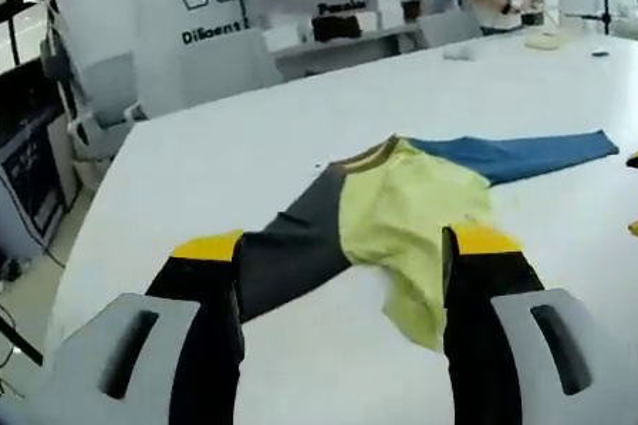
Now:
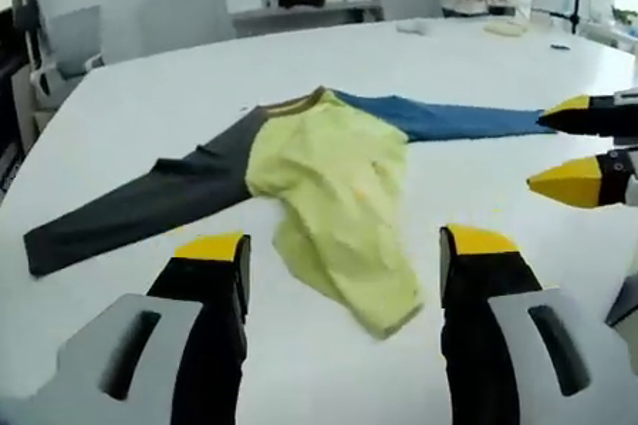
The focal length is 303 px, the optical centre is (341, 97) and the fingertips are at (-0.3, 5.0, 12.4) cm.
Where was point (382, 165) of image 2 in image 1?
[473, 217]
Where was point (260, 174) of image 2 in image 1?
[356, 241]
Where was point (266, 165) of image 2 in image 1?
[360, 231]
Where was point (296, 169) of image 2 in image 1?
[395, 235]
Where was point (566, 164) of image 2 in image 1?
out of view
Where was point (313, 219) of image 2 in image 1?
[428, 287]
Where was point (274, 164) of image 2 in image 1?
[370, 229]
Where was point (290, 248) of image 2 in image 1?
[403, 314]
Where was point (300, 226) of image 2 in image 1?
[413, 293]
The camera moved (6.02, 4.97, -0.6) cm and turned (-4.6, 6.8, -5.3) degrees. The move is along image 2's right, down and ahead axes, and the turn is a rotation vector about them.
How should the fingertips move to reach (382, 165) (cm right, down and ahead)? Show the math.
In image 1: (473, 217)
Lens distortion: too large to triangulate
Depth by eye ≈ 36.3 cm
Right of the camera ≈ 5.1 cm
Down from the camera ≈ 8.3 cm
From the fingertips = (right, down, depth) - fingertips = (5.1, 8.3, 36.3) - (-0.3, 5.0, 12.4) = (5.4, 3.3, 23.9) cm
Between the fingers? no
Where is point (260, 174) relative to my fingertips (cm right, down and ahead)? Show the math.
In image 1: (356, 241)
Lens distortion: too large to triangulate
Depth by eye ≈ 34.5 cm
Right of the camera ≈ -9.6 cm
Down from the camera ≈ 9.1 cm
From the fingertips = (right, down, depth) - fingertips = (-9.6, 9.1, 34.5) - (-0.3, 5.0, 12.4) = (-9.3, 4.1, 22.1) cm
Between the fingers? no
